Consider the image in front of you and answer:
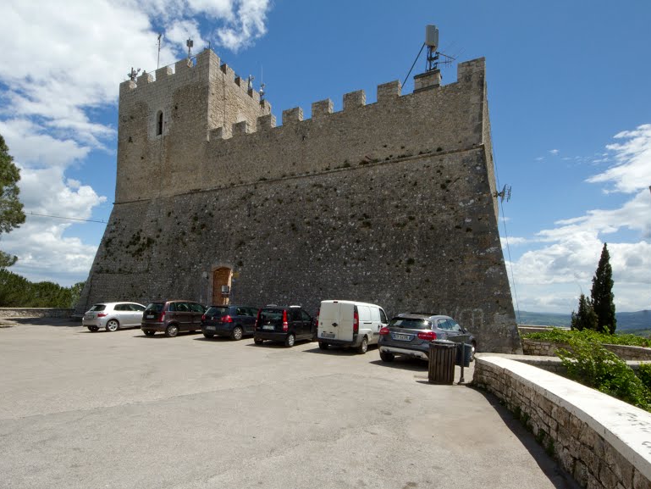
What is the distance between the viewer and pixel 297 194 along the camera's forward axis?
19.0m

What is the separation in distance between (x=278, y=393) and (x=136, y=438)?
265 centimetres

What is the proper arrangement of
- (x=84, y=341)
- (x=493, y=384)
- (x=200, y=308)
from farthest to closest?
(x=200, y=308) > (x=84, y=341) > (x=493, y=384)

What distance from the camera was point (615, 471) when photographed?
3166 millimetres

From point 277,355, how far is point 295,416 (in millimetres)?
5749

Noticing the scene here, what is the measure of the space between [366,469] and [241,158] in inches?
736

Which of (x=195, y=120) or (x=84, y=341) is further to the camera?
(x=195, y=120)

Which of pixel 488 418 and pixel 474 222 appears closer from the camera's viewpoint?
pixel 488 418

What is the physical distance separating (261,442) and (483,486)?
2.18 meters

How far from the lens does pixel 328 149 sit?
18646 millimetres

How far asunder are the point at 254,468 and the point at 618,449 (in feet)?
9.41

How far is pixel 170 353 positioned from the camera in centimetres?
1066

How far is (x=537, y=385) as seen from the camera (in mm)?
5167

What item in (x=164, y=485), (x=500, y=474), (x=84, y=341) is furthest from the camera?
(x=84, y=341)

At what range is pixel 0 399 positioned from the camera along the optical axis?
18.3 feet

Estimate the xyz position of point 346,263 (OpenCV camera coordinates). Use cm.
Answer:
(80, 77, 1665)

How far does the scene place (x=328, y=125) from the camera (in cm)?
1868

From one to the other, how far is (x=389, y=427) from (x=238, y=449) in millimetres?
2010

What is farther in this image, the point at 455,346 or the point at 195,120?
the point at 195,120

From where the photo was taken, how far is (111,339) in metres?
13.9

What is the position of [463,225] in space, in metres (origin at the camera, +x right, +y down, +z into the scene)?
(4.79, -0.66, 14.99)

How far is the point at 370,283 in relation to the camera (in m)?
15.9

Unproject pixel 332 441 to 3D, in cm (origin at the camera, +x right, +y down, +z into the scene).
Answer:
(6, 217, 461)
